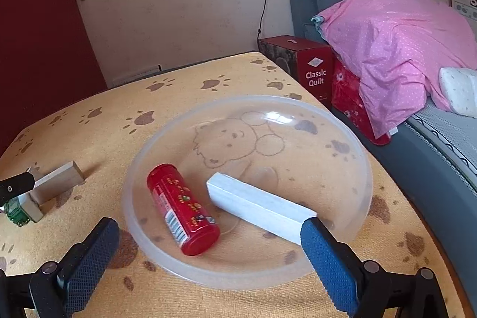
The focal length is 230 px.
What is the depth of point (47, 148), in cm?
38.0
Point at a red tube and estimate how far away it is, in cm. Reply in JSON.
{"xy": [182, 213], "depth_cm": 17.0}
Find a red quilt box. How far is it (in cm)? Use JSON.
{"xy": [302, 61], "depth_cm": 114.7}
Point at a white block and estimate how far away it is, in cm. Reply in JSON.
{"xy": [258, 208], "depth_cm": 16.2}
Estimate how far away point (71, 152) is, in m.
0.343
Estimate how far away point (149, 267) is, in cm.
16.8
